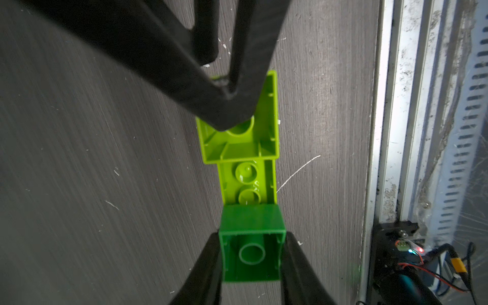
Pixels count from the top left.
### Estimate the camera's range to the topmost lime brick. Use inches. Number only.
3.5

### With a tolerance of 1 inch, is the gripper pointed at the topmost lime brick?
no

